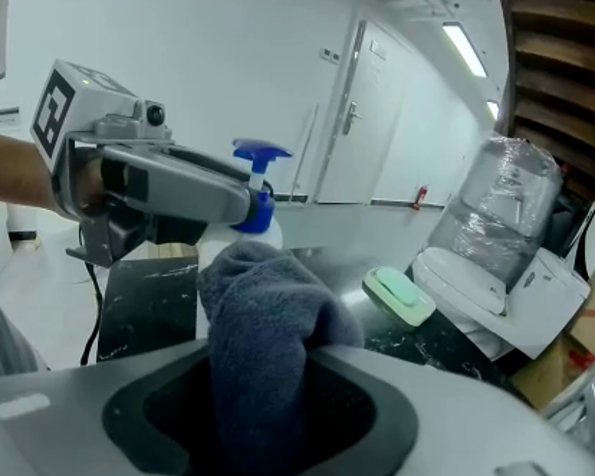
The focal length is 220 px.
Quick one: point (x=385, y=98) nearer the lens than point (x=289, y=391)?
No
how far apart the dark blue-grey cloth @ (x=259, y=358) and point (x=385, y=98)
282.0 cm
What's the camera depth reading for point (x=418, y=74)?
218.0 cm
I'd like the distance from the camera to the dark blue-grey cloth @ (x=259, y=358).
7.0 cm
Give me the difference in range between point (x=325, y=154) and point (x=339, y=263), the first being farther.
177.0 cm
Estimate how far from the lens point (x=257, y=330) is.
7.3 cm
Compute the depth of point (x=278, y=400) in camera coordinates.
6.9 cm
